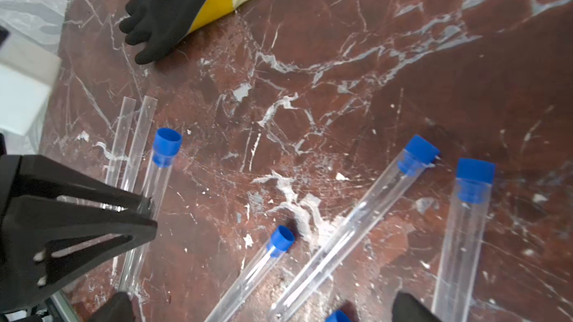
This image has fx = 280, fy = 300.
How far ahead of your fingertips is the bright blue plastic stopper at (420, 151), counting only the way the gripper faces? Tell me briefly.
About 7.5 centimeters along the axis.
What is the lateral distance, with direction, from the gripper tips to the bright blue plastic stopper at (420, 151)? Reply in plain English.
8.8 centimeters right to line up with the bright blue plastic stopper at (420, 151).
